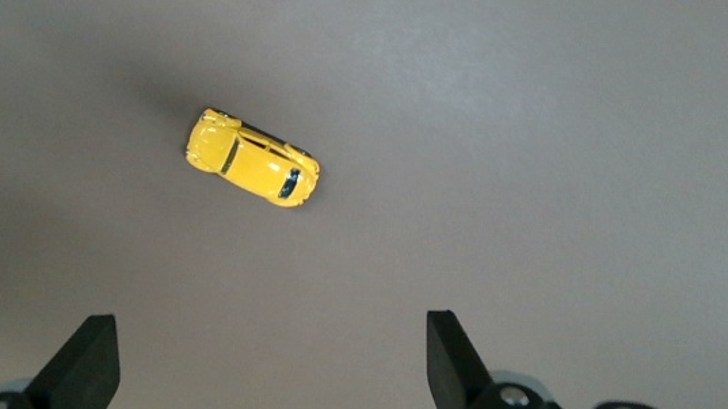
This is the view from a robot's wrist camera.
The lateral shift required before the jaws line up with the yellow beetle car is 2 centimeters to the left.
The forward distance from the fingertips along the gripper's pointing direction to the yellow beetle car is 23 centimeters.
